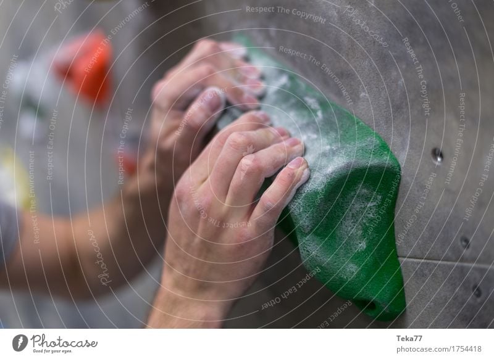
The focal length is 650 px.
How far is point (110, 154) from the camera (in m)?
1.036
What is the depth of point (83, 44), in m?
1.024
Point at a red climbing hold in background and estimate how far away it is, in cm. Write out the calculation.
Position in the image: (86, 66)
Edge pixels: (81, 36), (93, 103)
Apparent size = sqrt((93 - 81)**2 + (103 - 36)**2) = 68 px
Actual size ~ 11.0 cm
Depth = focal length * actual size / apparent size = 650 * 11.0 / 68 = 105.1 cm
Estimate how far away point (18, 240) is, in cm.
99.5
